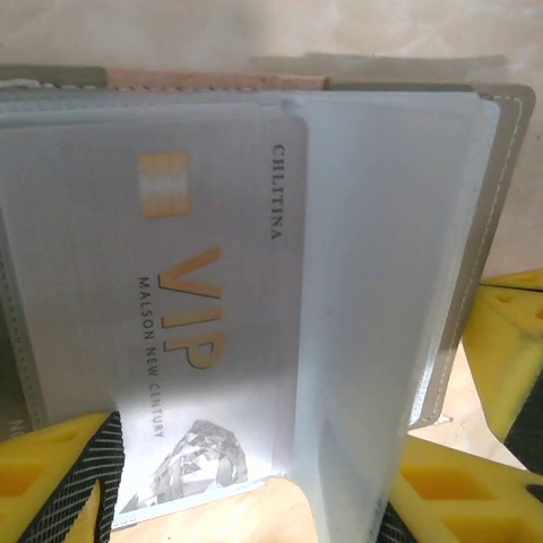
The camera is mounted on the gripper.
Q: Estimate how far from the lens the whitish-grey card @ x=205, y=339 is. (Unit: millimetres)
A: 95 millimetres.
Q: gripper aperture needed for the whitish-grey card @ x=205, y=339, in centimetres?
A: 5.7 centimetres.
